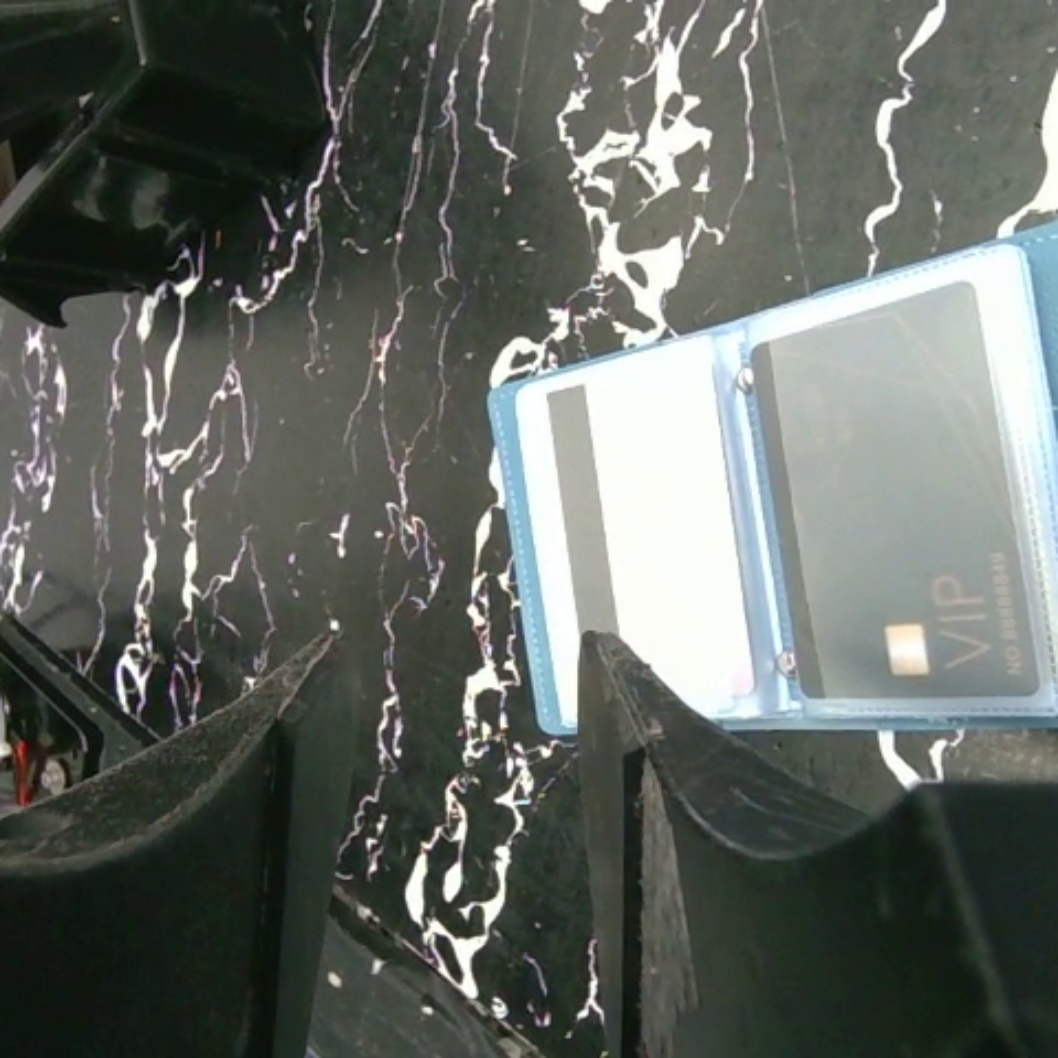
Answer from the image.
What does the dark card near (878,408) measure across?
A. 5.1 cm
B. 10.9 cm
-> A
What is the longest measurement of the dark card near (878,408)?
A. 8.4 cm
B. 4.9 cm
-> A
